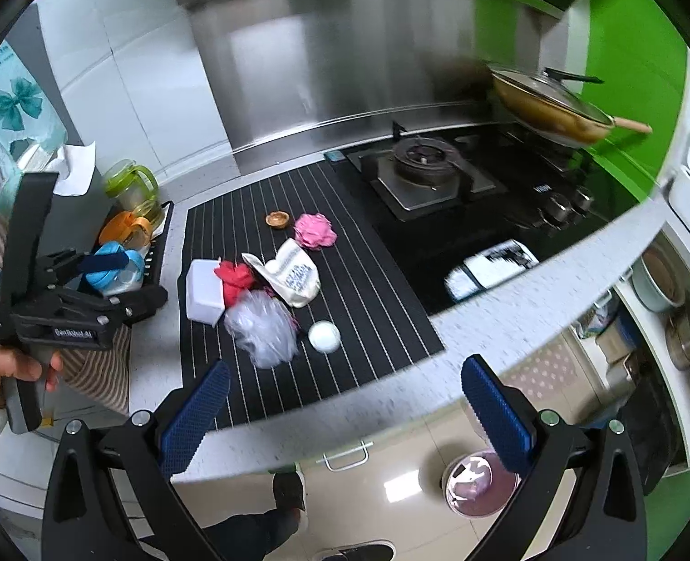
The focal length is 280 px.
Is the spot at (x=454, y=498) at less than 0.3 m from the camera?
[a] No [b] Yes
[a]
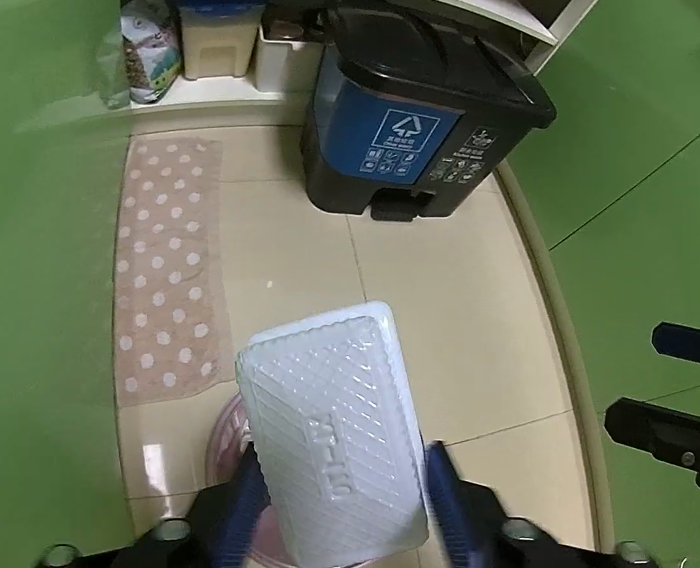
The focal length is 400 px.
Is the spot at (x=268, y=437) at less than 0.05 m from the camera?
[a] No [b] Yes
[a]
